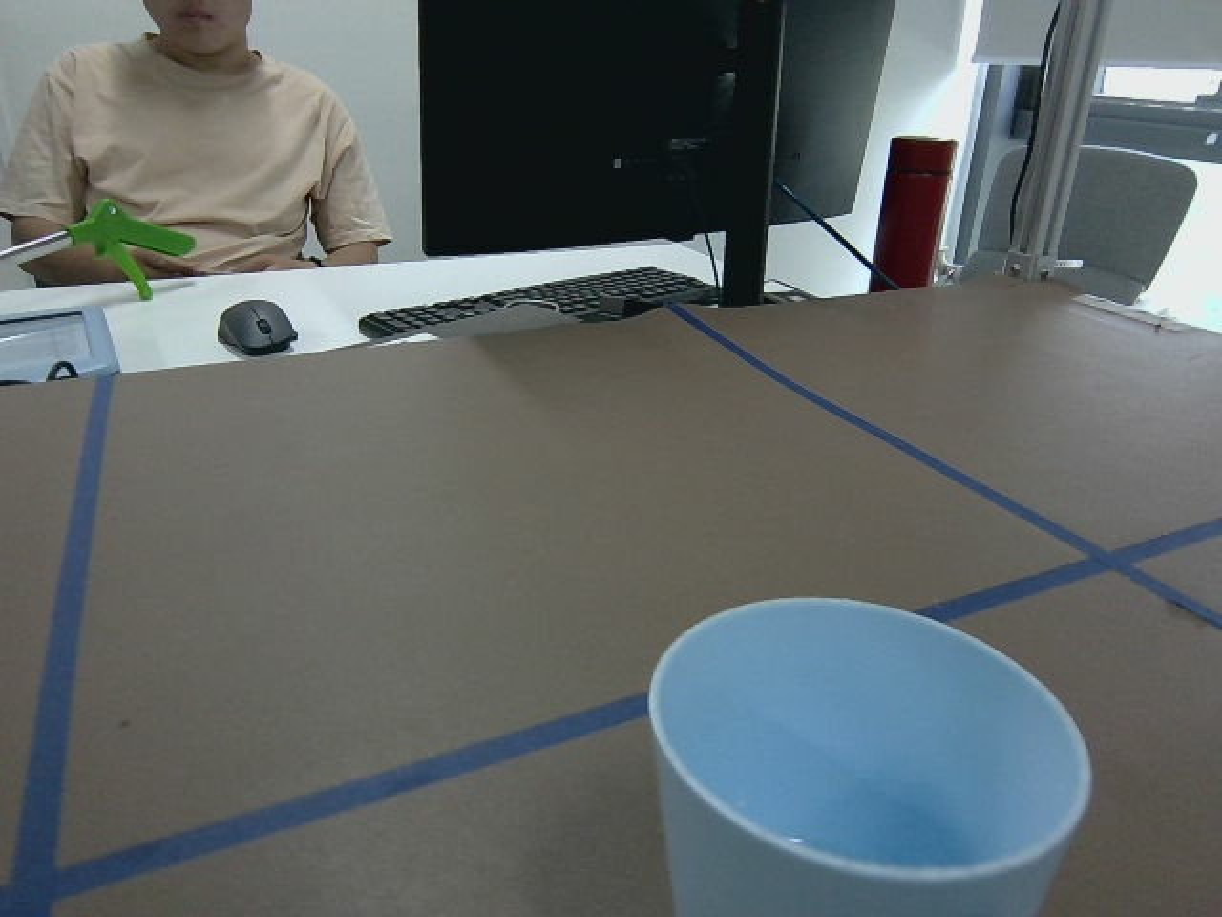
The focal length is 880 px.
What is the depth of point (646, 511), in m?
0.41
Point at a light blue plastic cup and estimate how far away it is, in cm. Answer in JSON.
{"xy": [863, 763], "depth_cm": 23.1}
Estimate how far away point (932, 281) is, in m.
0.91
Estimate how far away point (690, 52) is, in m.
0.77
